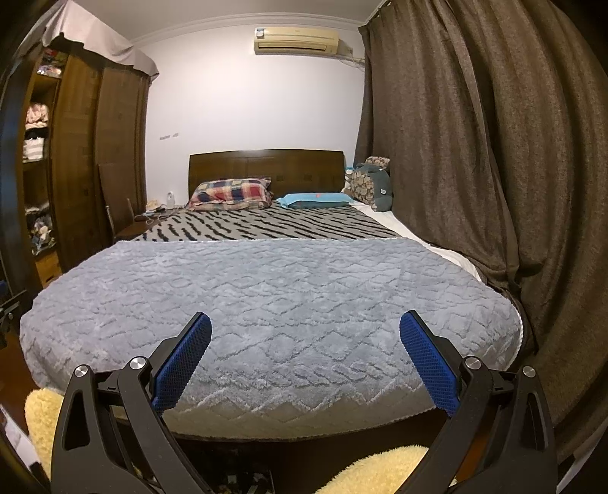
Prompt: how far is the blanket seen at [274, 300] from the surface at [290, 137] in real life
(Unit: meters) A rough figure will do. Leave out the unit.
Response: 1.88

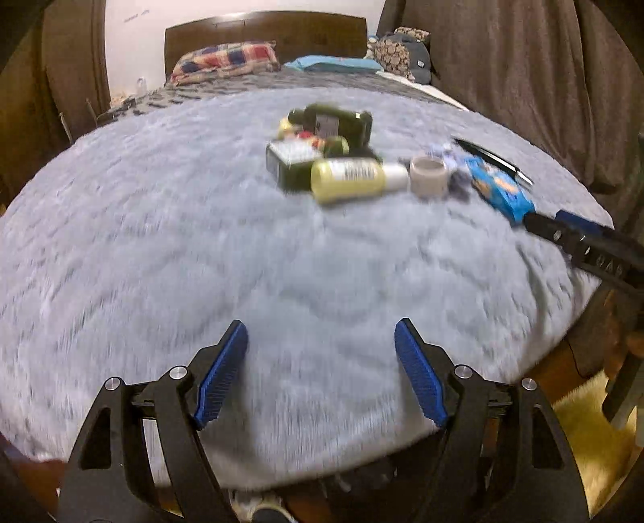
Prompt: how far is the yellow bottle seen at [347, 179] from the surface at [256, 58] in real life
(Unit: meters) A rough figure will do. Leave out the unit.
Response: 1.41

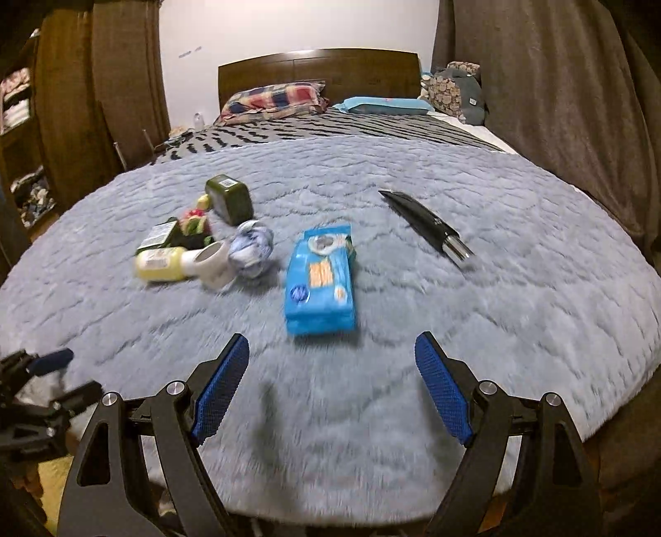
Prompt: how far is the checked pillow seen at [273, 99] from the light blue pillow seen at [383, 105] in real life
(Unit: meters) A rough figure will do. Leave out the unit.
Response: 0.64

